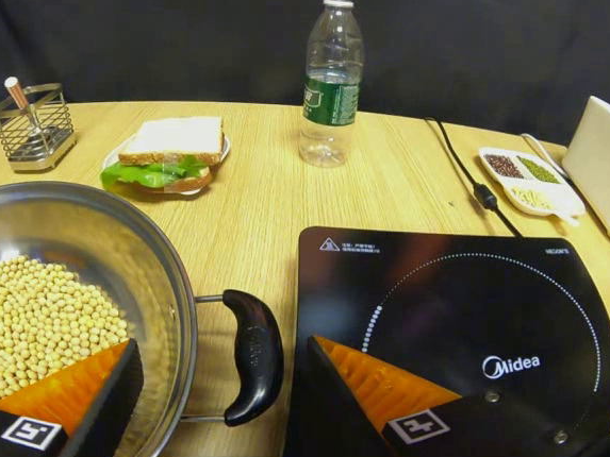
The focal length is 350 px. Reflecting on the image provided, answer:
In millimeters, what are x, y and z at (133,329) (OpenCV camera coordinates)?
(-104, 76, 189)

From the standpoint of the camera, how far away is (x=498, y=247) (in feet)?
0.816

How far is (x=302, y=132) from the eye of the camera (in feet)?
1.275

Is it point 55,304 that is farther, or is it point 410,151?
point 410,151

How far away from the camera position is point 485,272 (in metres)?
0.226

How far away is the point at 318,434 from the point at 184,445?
106 mm

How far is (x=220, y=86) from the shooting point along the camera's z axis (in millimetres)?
548

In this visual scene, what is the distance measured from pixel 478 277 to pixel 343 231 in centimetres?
11.0

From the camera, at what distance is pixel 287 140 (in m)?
0.451

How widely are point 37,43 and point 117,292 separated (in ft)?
2.072

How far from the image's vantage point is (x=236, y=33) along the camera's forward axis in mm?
473

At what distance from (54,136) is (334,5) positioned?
0.390 m

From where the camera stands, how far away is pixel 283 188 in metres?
0.363

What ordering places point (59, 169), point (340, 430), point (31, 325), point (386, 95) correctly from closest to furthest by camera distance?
point (340, 430), point (31, 325), point (59, 169), point (386, 95)

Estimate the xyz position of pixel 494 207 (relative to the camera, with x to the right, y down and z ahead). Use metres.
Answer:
(0.211, -0.019, 0.331)

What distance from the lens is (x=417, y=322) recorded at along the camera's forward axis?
19.1 cm

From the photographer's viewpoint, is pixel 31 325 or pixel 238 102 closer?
pixel 31 325

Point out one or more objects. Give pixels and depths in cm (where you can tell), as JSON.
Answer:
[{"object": "plate", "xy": [226, 149]}, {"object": "water bottle", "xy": [330, 81]}, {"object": "wire utensil holder", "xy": [34, 123]}, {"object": "pot", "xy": [18, 196], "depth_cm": 18.8}, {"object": "black induction cooktop", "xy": [471, 309], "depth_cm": 20.0}]
